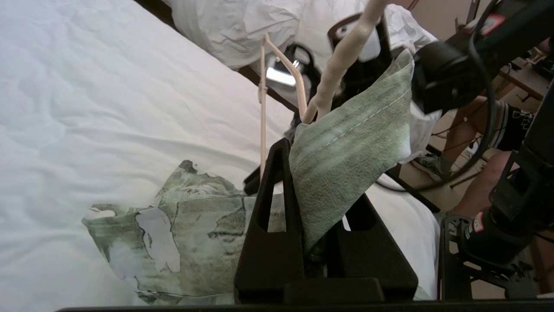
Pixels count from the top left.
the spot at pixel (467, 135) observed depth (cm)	153.5
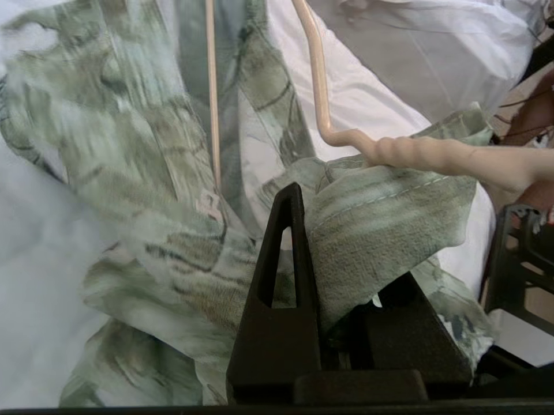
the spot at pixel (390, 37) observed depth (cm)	97.7
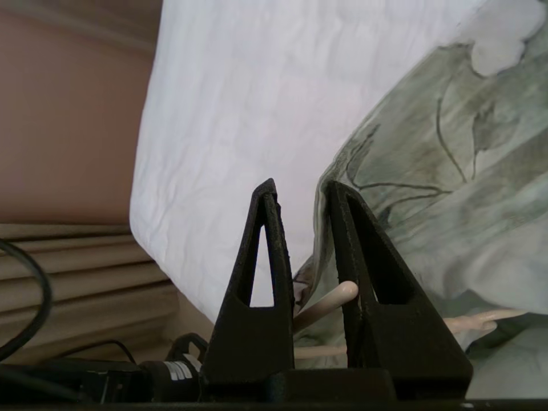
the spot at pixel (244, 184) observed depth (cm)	54.2
